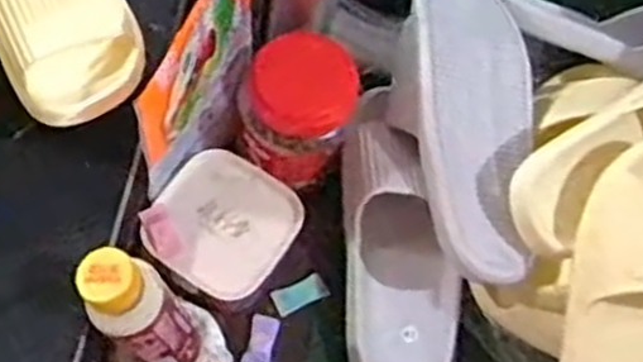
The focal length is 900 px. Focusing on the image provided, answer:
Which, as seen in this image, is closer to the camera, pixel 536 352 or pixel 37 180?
pixel 37 180

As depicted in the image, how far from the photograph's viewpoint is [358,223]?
0.755 metres

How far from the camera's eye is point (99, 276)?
1.919ft

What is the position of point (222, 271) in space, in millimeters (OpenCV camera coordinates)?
(-78, 71, 709)

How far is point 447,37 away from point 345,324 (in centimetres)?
25.1

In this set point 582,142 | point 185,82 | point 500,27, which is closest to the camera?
point 185,82

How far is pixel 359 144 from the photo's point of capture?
0.766 m

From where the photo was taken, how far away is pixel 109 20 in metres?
0.668

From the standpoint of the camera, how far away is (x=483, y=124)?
741 mm

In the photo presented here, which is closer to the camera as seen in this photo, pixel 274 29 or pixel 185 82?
pixel 185 82

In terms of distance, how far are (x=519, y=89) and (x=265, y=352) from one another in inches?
11.87

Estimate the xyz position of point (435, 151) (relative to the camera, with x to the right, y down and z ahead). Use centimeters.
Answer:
(8.8, -2.4, 72.1)

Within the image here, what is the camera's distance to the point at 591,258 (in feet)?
2.149

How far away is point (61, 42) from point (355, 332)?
0.329 meters

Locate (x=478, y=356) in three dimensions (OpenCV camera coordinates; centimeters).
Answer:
(12.8, 14.4, 77.1)

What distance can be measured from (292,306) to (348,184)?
0.115m

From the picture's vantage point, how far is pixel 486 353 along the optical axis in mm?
768

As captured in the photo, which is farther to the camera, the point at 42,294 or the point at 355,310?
the point at 355,310

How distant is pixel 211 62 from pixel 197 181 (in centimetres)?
10.1

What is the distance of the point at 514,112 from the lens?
29.81 inches

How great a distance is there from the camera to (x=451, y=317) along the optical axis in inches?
29.73

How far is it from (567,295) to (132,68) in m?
0.367

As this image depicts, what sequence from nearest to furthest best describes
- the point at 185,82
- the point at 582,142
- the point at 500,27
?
the point at 185,82 → the point at 582,142 → the point at 500,27
